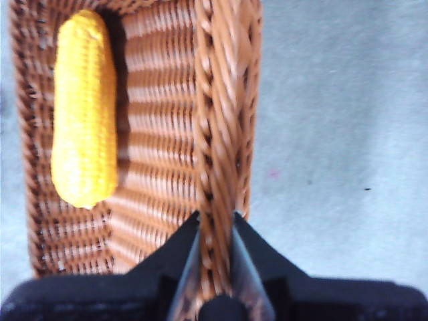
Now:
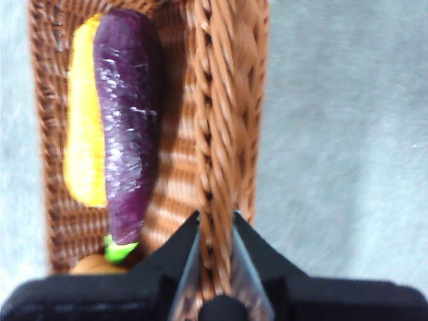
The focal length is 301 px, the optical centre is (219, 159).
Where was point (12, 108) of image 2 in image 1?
hidden
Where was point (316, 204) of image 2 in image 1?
[274, 115]
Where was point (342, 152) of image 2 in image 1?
[291, 78]
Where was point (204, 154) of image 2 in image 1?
moved
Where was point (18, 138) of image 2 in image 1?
hidden
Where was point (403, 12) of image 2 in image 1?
out of view
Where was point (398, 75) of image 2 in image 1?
[324, 27]
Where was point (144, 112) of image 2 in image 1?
hidden
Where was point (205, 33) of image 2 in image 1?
moved
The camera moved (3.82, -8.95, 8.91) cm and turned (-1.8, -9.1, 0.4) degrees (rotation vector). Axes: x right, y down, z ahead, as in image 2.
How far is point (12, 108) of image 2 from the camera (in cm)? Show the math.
In image 1: hidden, so can't triangulate
Depth ≈ 34.9 cm
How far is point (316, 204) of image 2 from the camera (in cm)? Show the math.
In image 1: (274, 115)
Lens distortion: small
Without the rotation = (274, 115) rotated by (1.8, 9.1, -0.4) degrees = (325, 103)
Shift in y = 103 - 204 = -101 px
Pixels from centre = 103 - 159 = -56 px
Depth = (focal length · move down - pixels from centre · move ahead) / shift = (301 · (-8.95) - (-56) · 8.91) / (-101) = (-2693.95 - (-498.96)) / (-101) = -2194.99 / (-101) = 21.7 cm
